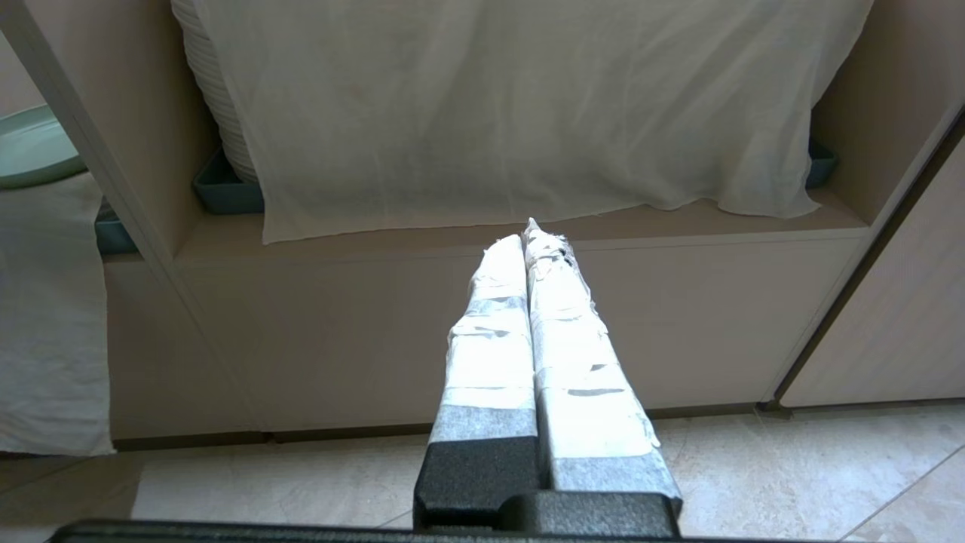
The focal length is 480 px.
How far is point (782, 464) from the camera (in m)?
0.72
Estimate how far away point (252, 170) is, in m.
0.56
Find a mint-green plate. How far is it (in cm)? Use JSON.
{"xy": [41, 161], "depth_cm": 52.7}
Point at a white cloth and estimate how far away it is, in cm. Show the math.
Location: (440, 111)
Edges: (240, 121), (809, 121)
Size in pixels = 809 − 240 = 569 px
True size ≈ 60.9 cm
Depth = focal length × true size ÷ size in pixels = 480 × 60.9 ÷ 569 = 51.4 cm
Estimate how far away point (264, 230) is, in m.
0.55
